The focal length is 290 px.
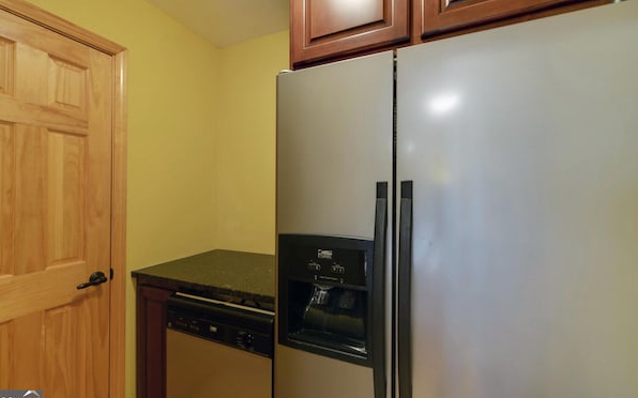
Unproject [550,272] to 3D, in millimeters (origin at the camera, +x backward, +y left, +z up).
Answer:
(-718, -584, -184)

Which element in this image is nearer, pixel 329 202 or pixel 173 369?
pixel 329 202

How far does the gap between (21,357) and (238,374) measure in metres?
0.91

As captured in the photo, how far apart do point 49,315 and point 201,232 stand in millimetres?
906

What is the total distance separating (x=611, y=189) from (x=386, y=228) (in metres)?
0.54

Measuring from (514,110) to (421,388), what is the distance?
2.70 feet

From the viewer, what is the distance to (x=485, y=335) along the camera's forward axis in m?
0.78

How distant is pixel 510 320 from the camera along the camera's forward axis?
2.47 ft

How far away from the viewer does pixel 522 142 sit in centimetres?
74

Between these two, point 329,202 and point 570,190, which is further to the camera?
point 329,202

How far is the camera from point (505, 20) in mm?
860

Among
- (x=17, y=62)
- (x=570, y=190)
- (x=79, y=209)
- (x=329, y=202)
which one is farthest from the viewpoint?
(x=79, y=209)

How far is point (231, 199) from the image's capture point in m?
2.17

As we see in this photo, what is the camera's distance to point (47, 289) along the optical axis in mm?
1301

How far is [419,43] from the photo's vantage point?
97cm

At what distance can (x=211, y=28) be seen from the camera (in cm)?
194

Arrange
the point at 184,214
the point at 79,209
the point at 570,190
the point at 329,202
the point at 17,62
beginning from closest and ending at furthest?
the point at 570,190, the point at 329,202, the point at 17,62, the point at 79,209, the point at 184,214

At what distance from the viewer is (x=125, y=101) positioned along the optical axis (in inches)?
61.3

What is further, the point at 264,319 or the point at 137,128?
the point at 137,128

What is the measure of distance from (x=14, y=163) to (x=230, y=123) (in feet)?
3.97

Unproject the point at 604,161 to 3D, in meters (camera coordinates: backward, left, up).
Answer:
(-0.68, -0.68, 0.09)

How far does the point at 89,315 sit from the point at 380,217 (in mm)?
1551

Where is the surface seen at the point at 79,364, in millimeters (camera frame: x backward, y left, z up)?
(-1419, 1165, -805)
